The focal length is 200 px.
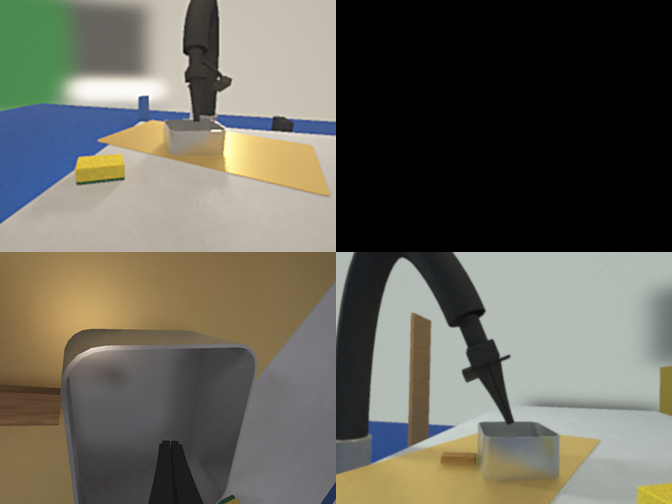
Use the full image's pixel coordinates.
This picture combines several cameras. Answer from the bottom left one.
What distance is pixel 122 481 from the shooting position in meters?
0.202

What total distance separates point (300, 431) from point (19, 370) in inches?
16.27

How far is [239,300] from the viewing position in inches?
7.84

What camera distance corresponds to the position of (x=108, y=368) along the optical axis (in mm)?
161

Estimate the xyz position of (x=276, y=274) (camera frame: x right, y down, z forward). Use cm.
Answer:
(11.2, -10.7, 20.8)

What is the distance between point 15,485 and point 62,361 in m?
0.119

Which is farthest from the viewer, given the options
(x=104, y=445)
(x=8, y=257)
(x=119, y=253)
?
(x=104, y=445)

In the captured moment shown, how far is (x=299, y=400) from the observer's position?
0.317 metres

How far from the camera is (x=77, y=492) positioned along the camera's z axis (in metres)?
0.114

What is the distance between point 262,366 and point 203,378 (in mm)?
94

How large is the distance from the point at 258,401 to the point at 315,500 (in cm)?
45.9

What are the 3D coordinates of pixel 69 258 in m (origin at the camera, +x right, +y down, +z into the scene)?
(-0.066, -0.079, 0.129)

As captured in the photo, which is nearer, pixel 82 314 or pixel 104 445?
pixel 82 314

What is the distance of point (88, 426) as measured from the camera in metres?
0.171

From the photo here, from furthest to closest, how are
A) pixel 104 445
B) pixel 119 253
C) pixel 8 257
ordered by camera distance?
pixel 104 445, pixel 119 253, pixel 8 257

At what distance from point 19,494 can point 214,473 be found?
18.1cm

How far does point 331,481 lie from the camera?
1.699 ft

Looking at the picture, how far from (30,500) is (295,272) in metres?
0.350

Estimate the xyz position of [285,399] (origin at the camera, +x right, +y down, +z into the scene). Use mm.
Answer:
(174, 32, 298)

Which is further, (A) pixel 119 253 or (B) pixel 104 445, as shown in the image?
(B) pixel 104 445

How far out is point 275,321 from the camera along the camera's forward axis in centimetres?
23.1

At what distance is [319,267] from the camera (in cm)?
23.1
